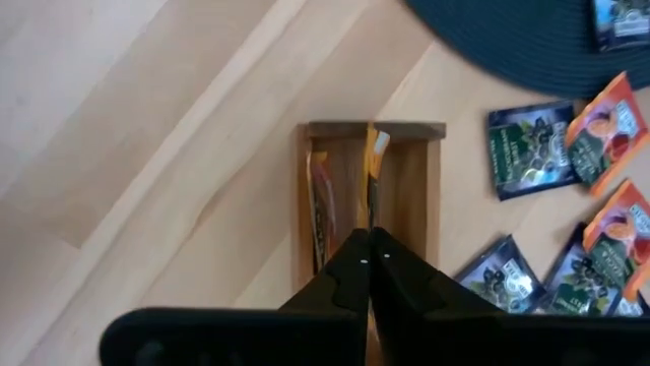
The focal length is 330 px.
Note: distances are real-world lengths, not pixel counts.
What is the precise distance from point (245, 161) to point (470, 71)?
0.549 feet

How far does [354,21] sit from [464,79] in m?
0.087

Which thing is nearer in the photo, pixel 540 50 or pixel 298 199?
pixel 298 199

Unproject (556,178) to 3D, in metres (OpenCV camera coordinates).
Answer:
(0.174, -0.007, 0.249)

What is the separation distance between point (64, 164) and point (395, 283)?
0.200 meters

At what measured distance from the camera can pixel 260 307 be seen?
212 millimetres

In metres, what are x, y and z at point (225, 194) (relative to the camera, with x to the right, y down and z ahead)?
(-0.063, 0.004, 0.202)

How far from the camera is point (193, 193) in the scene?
0.198 metres

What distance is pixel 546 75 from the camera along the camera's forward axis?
0.244 m

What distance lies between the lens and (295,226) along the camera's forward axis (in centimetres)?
21.2

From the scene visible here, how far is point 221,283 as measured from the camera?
20.6 cm

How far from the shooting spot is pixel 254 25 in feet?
0.648

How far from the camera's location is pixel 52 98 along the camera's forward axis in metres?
0.178

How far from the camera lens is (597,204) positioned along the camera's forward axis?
264 millimetres

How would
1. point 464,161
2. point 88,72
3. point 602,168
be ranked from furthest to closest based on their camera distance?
1. point 602,168
2. point 464,161
3. point 88,72

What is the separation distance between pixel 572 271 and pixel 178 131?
12.08 inches

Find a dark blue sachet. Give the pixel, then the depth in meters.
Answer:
[620, 20], 0.249 meters
